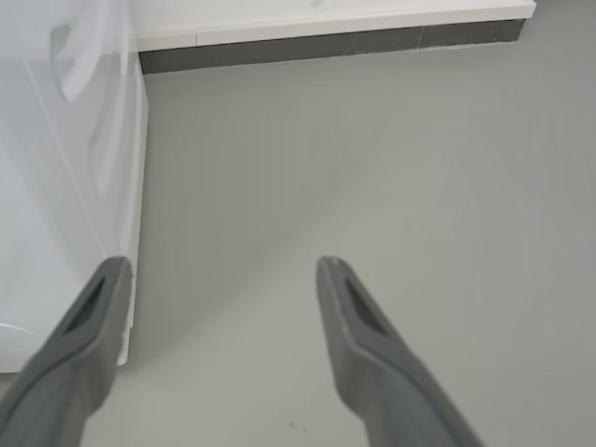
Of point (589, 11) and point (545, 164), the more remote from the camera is point (589, 11).
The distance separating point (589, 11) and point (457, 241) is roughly 71 cm.
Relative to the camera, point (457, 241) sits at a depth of 63 cm.
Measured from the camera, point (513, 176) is 71 cm away.
